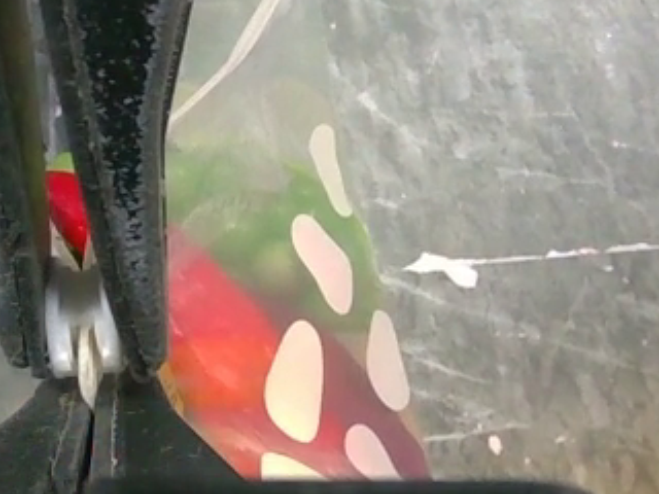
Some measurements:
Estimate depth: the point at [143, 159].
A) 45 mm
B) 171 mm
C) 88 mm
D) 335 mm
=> C)
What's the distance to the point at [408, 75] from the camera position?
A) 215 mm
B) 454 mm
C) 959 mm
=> B)
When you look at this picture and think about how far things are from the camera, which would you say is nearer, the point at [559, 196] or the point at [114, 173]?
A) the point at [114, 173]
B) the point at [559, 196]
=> A)
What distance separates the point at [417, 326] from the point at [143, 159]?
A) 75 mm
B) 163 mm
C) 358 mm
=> C)
